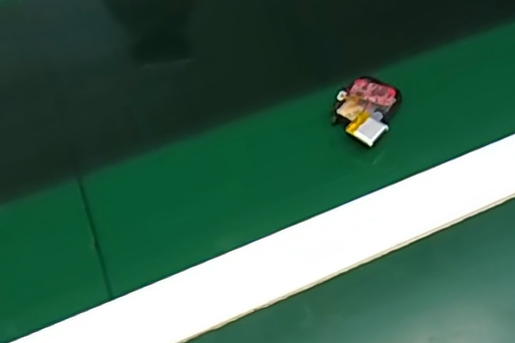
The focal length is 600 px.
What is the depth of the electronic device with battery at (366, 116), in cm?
40.5
